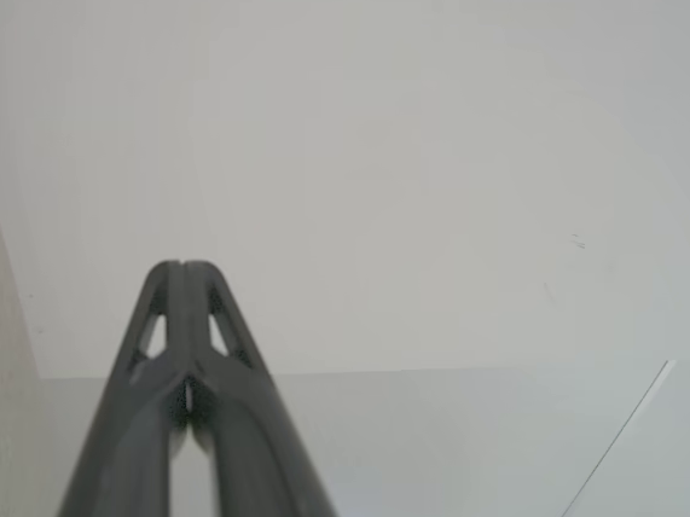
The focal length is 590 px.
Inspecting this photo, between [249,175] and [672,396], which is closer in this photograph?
[249,175]

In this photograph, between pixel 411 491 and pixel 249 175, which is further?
pixel 411 491

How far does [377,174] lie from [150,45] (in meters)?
0.28

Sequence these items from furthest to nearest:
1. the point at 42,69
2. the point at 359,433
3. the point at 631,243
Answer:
the point at 359,433 > the point at 631,243 > the point at 42,69

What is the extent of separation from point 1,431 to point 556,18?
0.59 meters

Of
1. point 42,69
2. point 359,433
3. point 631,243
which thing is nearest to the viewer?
point 42,69

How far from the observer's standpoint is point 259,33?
54.9cm

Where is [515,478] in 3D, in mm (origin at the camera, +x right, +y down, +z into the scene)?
(302, 401, 1268)

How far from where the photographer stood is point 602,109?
66.1 cm

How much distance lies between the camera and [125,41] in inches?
20.72

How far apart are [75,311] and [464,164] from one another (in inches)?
20.38

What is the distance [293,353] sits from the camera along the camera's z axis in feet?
2.90

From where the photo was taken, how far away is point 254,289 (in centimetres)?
77.7

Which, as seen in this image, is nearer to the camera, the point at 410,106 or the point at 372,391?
the point at 410,106

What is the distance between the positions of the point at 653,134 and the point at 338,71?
0.33 m

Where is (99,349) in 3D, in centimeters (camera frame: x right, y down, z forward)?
(-34.2, 13.3, 81.9)

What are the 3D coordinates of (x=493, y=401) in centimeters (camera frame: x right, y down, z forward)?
(22.8, 22.2, 107.4)

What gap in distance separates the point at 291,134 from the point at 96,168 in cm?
21.9

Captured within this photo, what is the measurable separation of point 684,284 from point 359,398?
461 millimetres

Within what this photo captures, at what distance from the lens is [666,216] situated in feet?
2.56

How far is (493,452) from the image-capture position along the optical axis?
118.9 cm

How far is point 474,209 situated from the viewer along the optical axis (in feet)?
2.40

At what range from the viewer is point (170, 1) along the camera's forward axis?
51.2 cm
